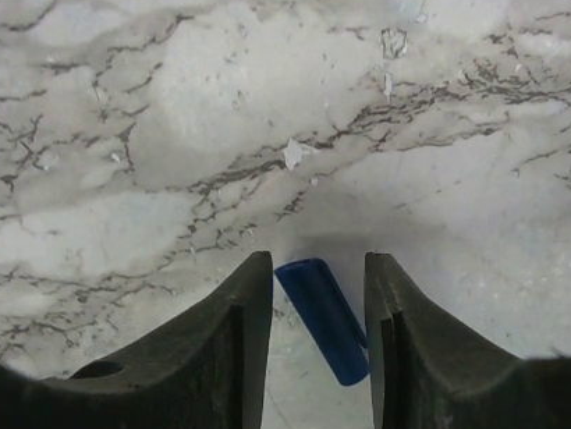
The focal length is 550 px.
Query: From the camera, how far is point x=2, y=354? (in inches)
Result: Around 7.7 inches.
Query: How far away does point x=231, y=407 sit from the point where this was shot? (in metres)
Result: Estimated at 0.097 metres.
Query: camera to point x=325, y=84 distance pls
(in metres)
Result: 0.159 metres or so.
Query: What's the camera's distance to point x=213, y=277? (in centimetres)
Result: 17.7 centimetres.
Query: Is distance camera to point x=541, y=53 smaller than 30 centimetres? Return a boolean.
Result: True
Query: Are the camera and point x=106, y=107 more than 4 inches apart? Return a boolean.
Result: True
